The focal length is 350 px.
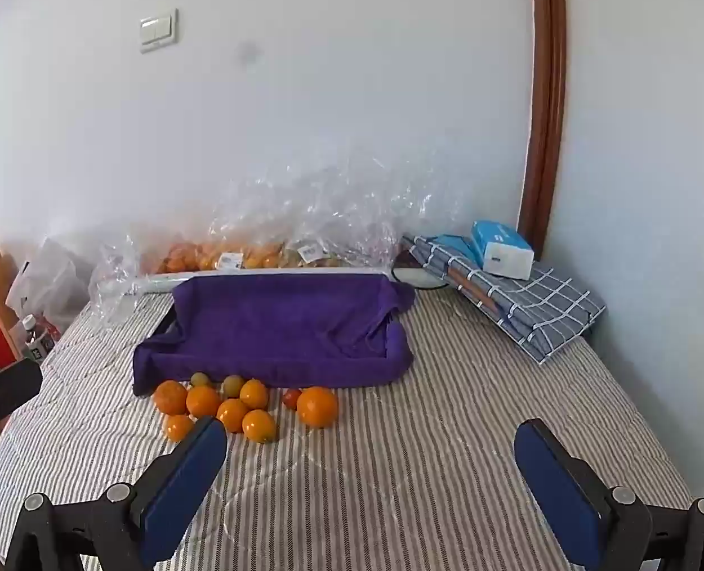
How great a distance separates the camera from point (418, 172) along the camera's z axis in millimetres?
676

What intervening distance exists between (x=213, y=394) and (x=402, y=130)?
22.64 inches

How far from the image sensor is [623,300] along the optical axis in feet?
1.48

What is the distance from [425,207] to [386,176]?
0.09 meters

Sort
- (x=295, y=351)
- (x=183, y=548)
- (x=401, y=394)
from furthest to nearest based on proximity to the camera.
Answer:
(x=295, y=351) > (x=401, y=394) > (x=183, y=548)

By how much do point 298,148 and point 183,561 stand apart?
667 millimetres

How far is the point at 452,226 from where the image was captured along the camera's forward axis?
70.3 centimetres

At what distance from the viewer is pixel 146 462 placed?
278 mm

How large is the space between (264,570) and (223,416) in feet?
0.53

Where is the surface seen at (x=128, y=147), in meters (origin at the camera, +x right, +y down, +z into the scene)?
(-0.482, -0.309, 0.591)

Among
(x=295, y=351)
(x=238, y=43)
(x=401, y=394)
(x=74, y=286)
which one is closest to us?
(x=401, y=394)

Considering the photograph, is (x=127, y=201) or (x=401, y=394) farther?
(x=127, y=201)

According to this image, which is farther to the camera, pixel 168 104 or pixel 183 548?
pixel 168 104

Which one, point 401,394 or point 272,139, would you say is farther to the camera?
point 272,139

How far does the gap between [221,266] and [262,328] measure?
215mm

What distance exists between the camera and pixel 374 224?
0.58 metres

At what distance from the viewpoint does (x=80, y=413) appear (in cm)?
32.7

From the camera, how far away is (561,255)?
0.64 meters

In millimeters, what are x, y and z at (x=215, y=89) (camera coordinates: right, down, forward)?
(-270, -390, 566)

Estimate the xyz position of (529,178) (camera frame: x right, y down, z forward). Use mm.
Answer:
(391, -250, 678)

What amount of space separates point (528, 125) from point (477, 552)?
77.4 cm

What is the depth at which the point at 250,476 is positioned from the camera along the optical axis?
280mm

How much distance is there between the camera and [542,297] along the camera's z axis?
0.51m
